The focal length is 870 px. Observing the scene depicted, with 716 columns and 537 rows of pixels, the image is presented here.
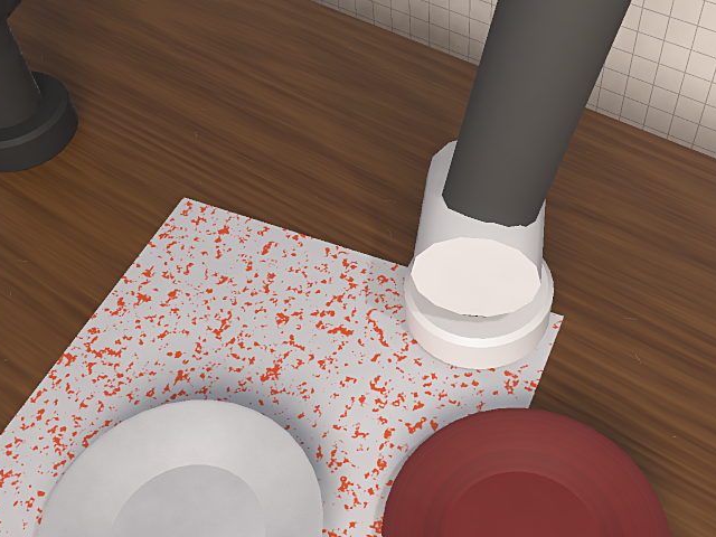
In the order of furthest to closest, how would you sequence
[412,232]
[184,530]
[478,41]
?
[478,41], [412,232], [184,530]

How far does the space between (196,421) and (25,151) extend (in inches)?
12.29

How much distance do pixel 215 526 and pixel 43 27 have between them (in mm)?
577

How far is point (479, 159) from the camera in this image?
1.534 ft

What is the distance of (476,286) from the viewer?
527 mm

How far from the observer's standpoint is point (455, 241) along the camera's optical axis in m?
0.496

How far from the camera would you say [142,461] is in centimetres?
55.6

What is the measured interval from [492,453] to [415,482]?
5.3 centimetres

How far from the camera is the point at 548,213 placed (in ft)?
2.209

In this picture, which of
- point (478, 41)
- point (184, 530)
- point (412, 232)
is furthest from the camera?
point (478, 41)

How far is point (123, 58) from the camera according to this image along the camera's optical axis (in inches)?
32.90

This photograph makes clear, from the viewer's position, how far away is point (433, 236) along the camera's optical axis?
1.662ft

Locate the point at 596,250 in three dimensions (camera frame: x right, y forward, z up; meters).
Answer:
(0.179, 0.647, 0.014)

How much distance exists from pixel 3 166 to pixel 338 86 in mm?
296

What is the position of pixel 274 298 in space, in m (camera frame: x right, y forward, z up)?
(-0.061, 0.640, -0.022)

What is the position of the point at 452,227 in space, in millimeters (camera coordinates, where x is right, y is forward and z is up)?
(55, 502, 24)

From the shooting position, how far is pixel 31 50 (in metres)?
0.855

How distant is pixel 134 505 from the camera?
0.544m

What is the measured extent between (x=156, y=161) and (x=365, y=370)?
11.11 inches

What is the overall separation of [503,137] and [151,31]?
20.64 inches

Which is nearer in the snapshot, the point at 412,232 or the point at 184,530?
the point at 184,530

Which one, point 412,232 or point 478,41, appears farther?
point 478,41
